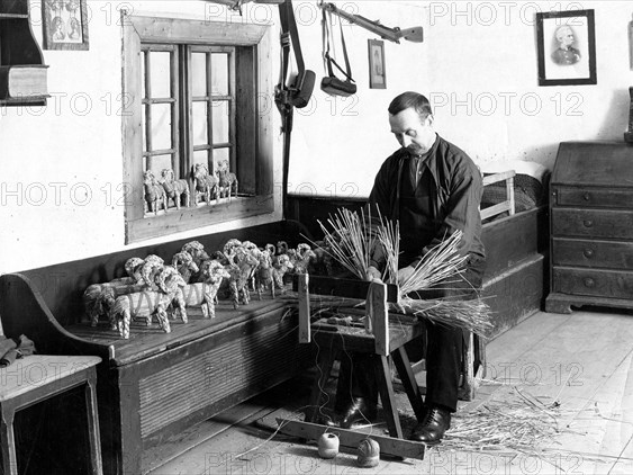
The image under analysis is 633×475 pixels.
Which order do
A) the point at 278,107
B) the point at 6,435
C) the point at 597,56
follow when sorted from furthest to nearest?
the point at 597,56 > the point at 278,107 > the point at 6,435

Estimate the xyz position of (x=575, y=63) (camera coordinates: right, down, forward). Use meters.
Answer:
(2.18, -1.47, 8.68)

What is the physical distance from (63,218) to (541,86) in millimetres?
5025

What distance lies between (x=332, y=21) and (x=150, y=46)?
195cm

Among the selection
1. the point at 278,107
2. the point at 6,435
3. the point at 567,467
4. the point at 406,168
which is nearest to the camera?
the point at 6,435

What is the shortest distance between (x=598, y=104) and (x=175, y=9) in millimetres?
4214

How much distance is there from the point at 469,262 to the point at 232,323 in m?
1.36

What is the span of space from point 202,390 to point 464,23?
17.3ft

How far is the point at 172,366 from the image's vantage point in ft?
15.8

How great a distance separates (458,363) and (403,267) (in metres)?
0.63

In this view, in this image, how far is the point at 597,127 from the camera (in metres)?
8.67

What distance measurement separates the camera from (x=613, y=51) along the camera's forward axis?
8527 mm

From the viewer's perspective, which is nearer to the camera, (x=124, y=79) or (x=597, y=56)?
(x=124, y=79)

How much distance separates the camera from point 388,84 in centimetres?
842

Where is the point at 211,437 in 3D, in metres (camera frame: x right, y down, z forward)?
(-0.55, 1.04, 5.38)

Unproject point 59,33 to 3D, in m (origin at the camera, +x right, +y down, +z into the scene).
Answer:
(-1.27, -1.00, 5.05)

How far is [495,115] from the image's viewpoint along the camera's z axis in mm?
9143

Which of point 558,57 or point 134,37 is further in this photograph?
point 558,57

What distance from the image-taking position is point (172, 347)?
480 centimetres

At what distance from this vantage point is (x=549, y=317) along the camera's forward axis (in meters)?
8.10

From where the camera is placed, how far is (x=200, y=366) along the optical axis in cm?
501

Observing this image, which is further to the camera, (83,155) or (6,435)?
(83,155)

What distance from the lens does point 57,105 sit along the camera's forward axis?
16.8 feet
